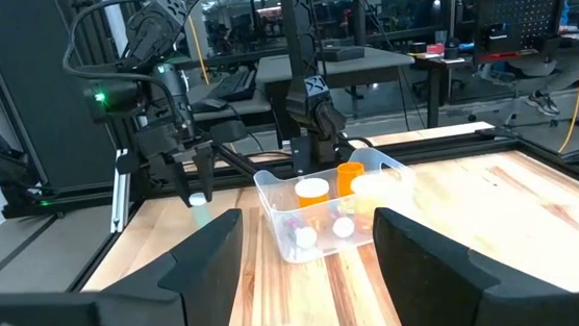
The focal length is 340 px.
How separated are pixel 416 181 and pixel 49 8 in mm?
2530

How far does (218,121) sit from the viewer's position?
0.973 m

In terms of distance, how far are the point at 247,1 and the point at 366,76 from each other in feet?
9.036

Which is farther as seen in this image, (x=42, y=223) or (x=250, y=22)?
(x=250, y=22)

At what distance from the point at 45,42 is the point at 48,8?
0.685 ft

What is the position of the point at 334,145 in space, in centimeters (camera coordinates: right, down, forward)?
(8.4, -3.3, 63.1)

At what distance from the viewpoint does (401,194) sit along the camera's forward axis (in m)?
0.433

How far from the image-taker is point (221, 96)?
3.529ft

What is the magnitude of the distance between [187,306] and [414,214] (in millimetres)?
479

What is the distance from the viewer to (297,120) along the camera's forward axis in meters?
0.621

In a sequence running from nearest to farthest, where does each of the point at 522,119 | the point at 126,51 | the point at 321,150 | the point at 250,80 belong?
the point at 126,51, the point at 321,150, the point at 250,80, the point at 522,119

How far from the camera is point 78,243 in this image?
54.0 cm

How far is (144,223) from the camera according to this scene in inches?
22.18

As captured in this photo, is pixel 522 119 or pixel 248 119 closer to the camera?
pixel 248 119

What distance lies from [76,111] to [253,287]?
8.100 feet

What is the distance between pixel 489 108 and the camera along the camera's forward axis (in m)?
3.373

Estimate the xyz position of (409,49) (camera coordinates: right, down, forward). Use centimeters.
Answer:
(102.4, -96.8, 289.4)

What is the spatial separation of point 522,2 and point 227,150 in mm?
2225

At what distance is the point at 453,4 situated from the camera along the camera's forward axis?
3.389 meters

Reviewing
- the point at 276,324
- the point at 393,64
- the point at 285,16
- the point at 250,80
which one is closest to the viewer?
the point at 276,324

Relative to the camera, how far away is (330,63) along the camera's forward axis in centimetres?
108.0

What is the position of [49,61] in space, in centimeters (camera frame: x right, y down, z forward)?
(-160.1, -67.3, 218.4)

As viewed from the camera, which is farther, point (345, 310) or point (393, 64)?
point (393, 64)
